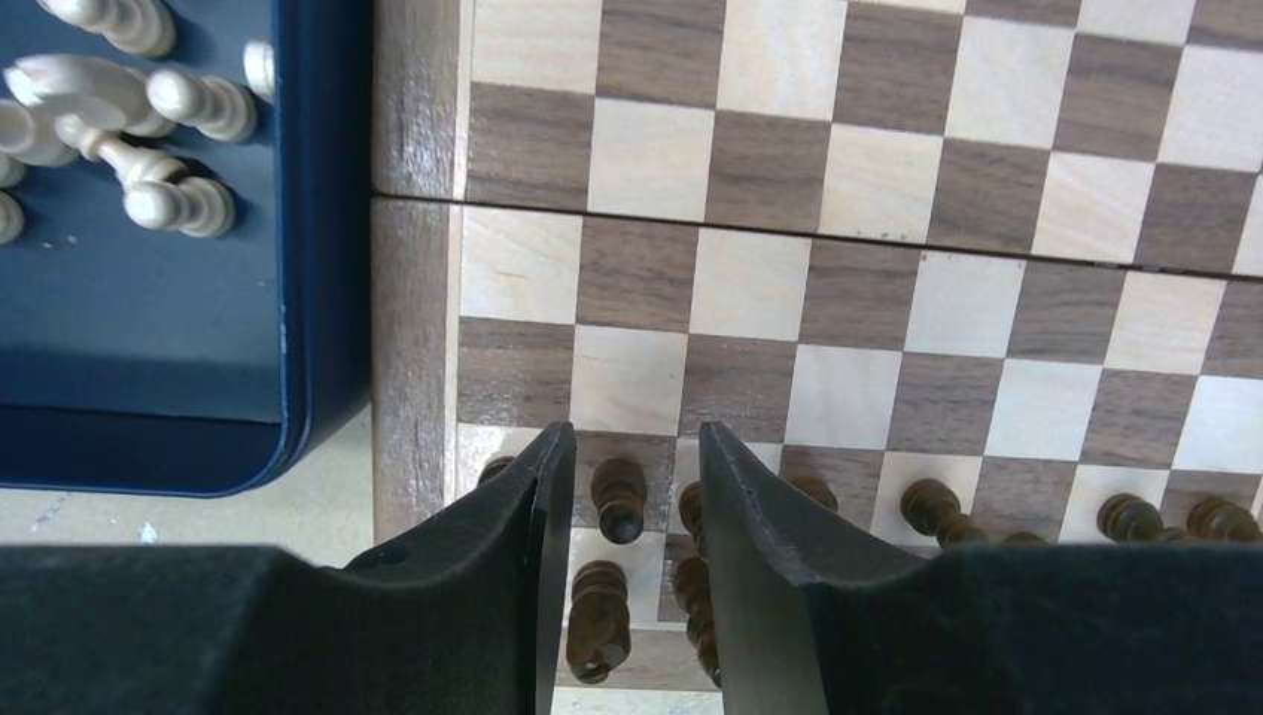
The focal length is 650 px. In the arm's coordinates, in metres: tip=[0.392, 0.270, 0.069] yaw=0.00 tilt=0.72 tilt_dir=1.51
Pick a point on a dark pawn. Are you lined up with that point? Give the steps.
Dark pawn: at (620, 492)
Going straight down, the gripper lands at: (632, 403)
Error right in the picture ≈ -0.004 m
Error up in the picture ≈ -0.024 m
Picture right, in the arm's axes = (cos(yaw), sin(yaw)) = (cos(0.00), sin(0.00)) = (1.000, 0.000)
Picture up, in the arm's axes = (-sin(yaw), cos(yaw)) = (0.000, 1.000)
Move = error right × picture right + error up × picture up = -0.004 × (1.000, 0.000) + (-0.024) × (0.000, 1.000) = (-0.004, -0.024) m
Target = tip + move = (0.392, 0.270) + (-0.004, -0.024) = (0.388, 0.246) m
Length of the move = √((-0.004)² + (-0.024)²) = 0.024 m
Lined up (within 0.02 m)? 0.024 ≥ 0.02, so no
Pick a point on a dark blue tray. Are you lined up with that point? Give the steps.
Dark blue tray: at (186, 341)
Going straight down, the gripper lands at: (632, 403)
Error right in the picture ≈ -0.133 m
Error up in the picture ≈ 0.016 m
Picture right, in the arm's axes = (cos(yaw), sin(yaw)) = (cos(0.00), sin(0.00)) = (1.000, 0.000)
Picture up, in the arm's axes = (-sin(yaw), cos(yaw)) = (0.000, 1.000)
Move = error right × picture right + error up × picture up = -0.133 × (1.000, 0.000) + 0.016 × (0.000, 1.000) = (-0.133, 0.016) m
Target = tip + move = (0.392, 0.270) + (-0.133, 0.016) = (0.259, 0.286) m
Length of the move = √((-0.133)² + 0.016²) = 0.134 m
Lined up (within 0.02 m)? 0.134 ≥ 0.02, so no
